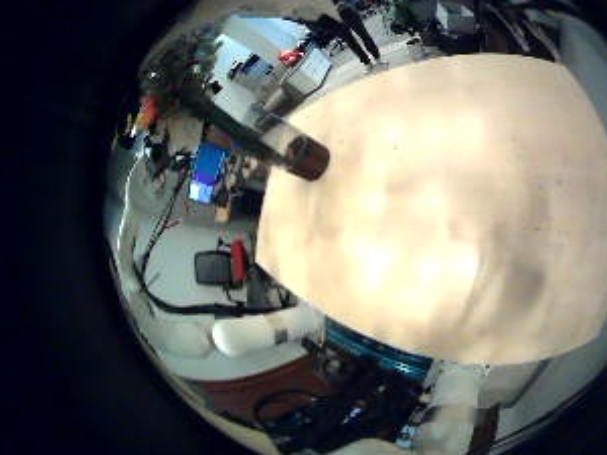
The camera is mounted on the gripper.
Please identify which of the spot at (286, 231) and the spot at (498, 263) is nearest the camera.
spot at (498, 263)
i need the depth for the spot at (318, 292)
(Unit: millimetres) Number only.
410
Depth estimate for the spot at (282, 112), please. (Unit: millimetres) Number only.
2764
I'm trying to tell which is farther from the camera, the spot at (332, 296) or the spot at (326, 69).
spot at (326, 69)
How far back from the lens is the spot at (359, 197)? (Unit: millimetres) Number only.
320
I need the actual distance from the spot at (498, 263) to the spot at (286, 231), not the on-screen one. (Unit: millimetres) Number only.
570
